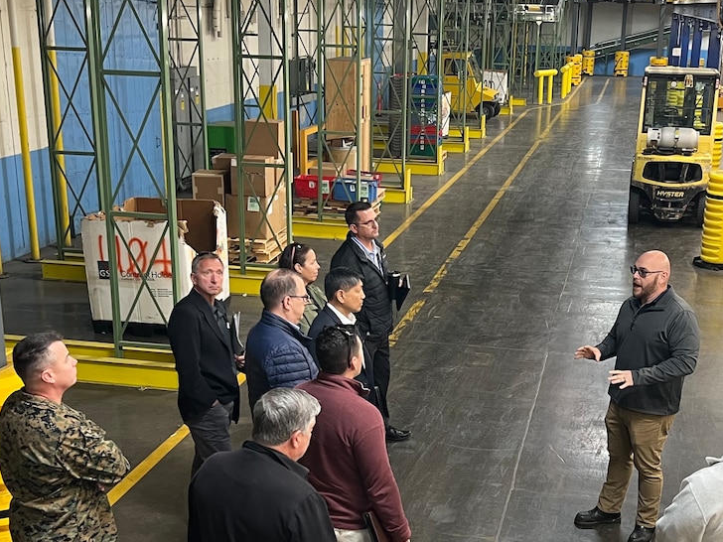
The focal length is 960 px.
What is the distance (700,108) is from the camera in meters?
18.9

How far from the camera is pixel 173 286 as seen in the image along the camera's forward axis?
1060 cm

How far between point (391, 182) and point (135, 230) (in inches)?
424

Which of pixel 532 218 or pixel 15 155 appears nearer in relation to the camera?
pixel 15 155

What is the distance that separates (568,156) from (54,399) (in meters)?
24.0

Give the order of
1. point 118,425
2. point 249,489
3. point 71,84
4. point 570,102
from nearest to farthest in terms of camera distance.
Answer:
point 249,489, point 118,425, point 71,84, point 570,102

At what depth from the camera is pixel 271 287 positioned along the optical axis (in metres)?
6.11

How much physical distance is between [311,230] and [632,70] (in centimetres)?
5090

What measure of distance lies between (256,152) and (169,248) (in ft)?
14.3

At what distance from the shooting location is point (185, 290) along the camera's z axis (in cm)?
1088

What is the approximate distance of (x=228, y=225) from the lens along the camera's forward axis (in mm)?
15060

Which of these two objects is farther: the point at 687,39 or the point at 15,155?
the point at 687,39

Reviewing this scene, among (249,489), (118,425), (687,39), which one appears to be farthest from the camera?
(687,39)

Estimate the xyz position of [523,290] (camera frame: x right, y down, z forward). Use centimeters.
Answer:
(239, 29, 1395)

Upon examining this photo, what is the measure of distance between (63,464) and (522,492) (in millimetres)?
4287

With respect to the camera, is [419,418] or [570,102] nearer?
[419,418]

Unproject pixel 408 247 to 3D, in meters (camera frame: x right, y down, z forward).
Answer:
(0.81, -0.38, 16.38)

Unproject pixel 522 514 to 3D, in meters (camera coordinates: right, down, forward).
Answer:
(1.27, 1.92, 7.36)

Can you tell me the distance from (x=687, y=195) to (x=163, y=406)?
11.9 metres

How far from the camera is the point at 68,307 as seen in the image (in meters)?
12.8

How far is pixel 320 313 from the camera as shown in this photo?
22.4 ft

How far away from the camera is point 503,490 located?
7.76m

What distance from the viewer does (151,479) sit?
8051 mm
